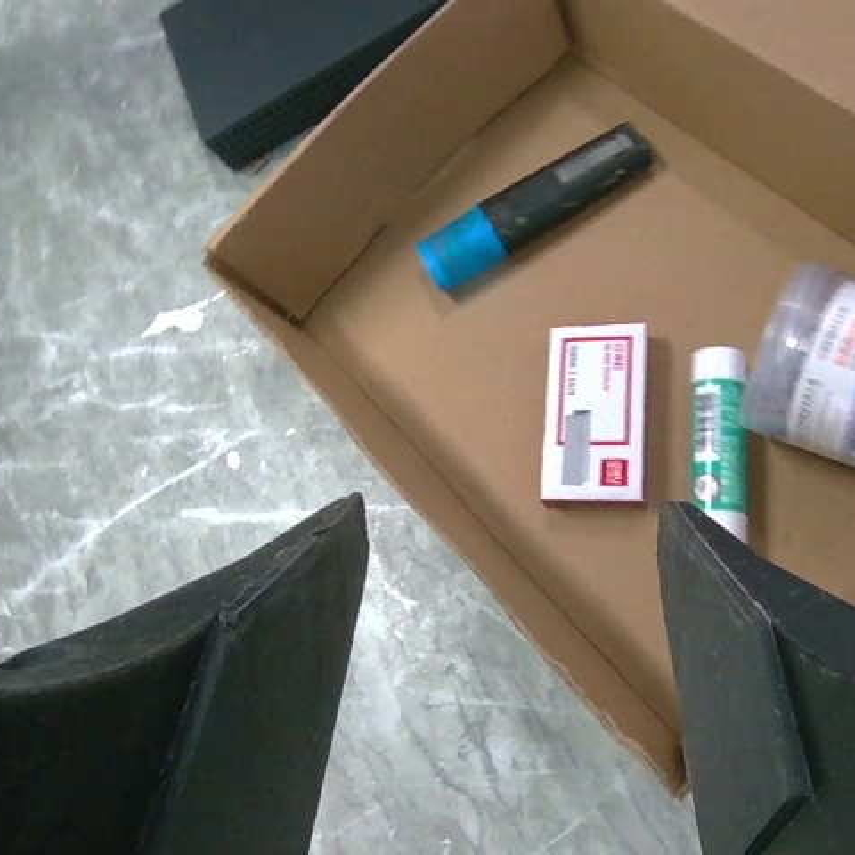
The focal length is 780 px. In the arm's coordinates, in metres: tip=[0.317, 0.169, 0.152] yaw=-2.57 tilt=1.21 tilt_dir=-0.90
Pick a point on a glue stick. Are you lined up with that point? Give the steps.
Glue stick: pixel (720, 462)
Where the gripper would land, going straight down: (624, 599)
Offset right in the picture ≈ 0.037 m
Offset up in the picture ≈ 0.043 m
Picture right, in the arm's axes = (cos(yaw), sin(yaw)) = (cos(-2.57), sin(-2.57)) = (-0.841, -0.541)
Picture up, in the arm's axes = (-sin(yaw), cos(yaw)) = (0.541, -0.841)
Move = offset right · picture right + offset up · picture up = 0.037 · (-0.841, -0.541) + 0.043 · (0.541, -0.841) = (-0.008, -0.056) m
Target = tip + move = (0.317, 0.169) + (-0.008, -0.056) = (0.309, 0.113) m
Length of the move = √((-0.008)² + (-0.056)²) = 0.057 m
Lined up (within 0.02 m)? 0.057 ≥ 0.02, so no
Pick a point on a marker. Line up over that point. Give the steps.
Marker: pixel (515, 214)
Where the gripper would land, going straight down: (624, 599)
Offset right in the picture ≈ -0.038 m
Offset up in the picture ≈ 0.154 m
Picture right, in the arm's axes = (cos(yaw), sin(yaw)) = (cos(-2.57), sin(-2.57)) = (-0.841, -0.541)
Picture up, in the arm's axes = (-sin(yaw), cos(yaw)) = (0.541, -0.841)
Move = offset right · picture right + offset up · picture up = -0.038 · (-0.841, -0.541) + 0.154 · (0.541, -0.841) = (0.115, -0.109) m
Target = tip + move = (0.317, 0.169) + (0.115, -0.109) = (0.432, 0.060) m
Length of the move = √(0.115² + (-0.109)²) = 0.158 m
Already lined up (within 0.02 m)? 0.158 ≥ 0.02, so no
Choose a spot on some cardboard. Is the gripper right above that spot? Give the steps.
Cardboard: pixel (809, 173)
Where the gripper would land, going straight down: (624, 599)
Offset right in the picture ≈ 0.077 m
Offset up in the picture ≈ 0.150 m
Picture right, in the arm's axes = (cos(yaw), sin(yaw)) = (cos(-2.57), sin(-2.57)) = (-0.841, -0.541)
Picture up, in the arm's axes = (-sin(yaw), cos(yaw)) = (0.541, -0.841)
Move = offset right · picture right + offset up · picture up = 0.077 · (-0.841, -0.541) + 0.150 · (0.541, -0.841) = (0.016, -0.168) m
Target = tip + move = (0.317, 0.169) + (0.016, -0.168) = (0.333, 0.001) m
Length of the move = √(0.016² + (-0.168)²) = 0.169 m
Lined up (within 0.02 m)? 0.169 ≥ 0.02, so no
